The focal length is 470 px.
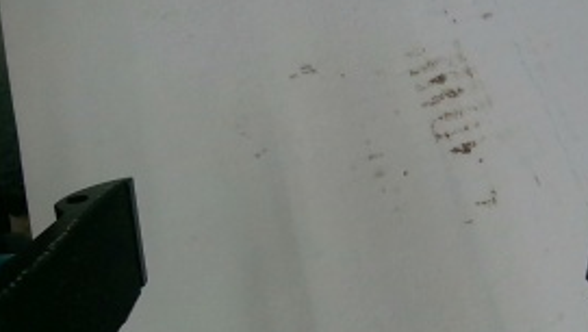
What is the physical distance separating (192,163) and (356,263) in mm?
104

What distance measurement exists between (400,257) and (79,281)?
202 mm

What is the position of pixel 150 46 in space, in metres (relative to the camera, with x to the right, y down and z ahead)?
(-0.083, -0.070, 0.278)

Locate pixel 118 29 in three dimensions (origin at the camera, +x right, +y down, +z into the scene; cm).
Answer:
(-10.2, -8.0, 27.9)

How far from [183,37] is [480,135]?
18.6cm

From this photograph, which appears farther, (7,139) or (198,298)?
(7,139)

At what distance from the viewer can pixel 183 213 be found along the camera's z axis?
0.252 m

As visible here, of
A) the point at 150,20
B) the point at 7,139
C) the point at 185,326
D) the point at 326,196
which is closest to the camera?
the point at 185,326

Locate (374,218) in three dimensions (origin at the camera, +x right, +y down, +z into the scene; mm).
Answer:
(45, 29, 259)

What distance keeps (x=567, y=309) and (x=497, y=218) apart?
0.061 meters

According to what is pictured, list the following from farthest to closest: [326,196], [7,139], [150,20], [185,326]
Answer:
[7,139] > [150,20] > [326,196] > [185,326]

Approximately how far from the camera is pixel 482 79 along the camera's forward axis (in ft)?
0.946

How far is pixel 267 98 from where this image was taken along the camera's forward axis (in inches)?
10.80

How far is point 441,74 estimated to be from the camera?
0.287 meters

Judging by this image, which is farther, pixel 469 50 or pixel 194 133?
pixel 469 50

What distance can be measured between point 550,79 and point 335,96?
0.140 meters

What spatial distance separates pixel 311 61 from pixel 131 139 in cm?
11.2

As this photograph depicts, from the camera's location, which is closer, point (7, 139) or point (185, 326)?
point (185, 326)

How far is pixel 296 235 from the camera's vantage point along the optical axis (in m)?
0.254

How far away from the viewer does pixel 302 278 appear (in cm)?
24.8

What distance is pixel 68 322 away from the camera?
0.245ft

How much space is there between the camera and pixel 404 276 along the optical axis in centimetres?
25.2

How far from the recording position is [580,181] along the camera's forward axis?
0.276 m
